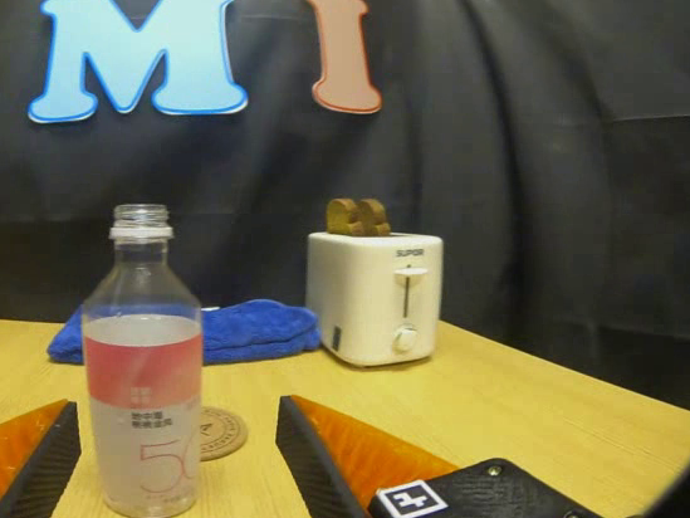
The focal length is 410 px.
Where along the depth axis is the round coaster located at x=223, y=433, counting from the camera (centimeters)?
~27cm
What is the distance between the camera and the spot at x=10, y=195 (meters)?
~0.43m
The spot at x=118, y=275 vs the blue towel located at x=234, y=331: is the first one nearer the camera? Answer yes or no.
yes
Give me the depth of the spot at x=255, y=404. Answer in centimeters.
~34cm
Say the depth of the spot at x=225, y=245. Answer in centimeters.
~59cm
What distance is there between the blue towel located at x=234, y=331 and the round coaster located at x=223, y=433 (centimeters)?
~21cm
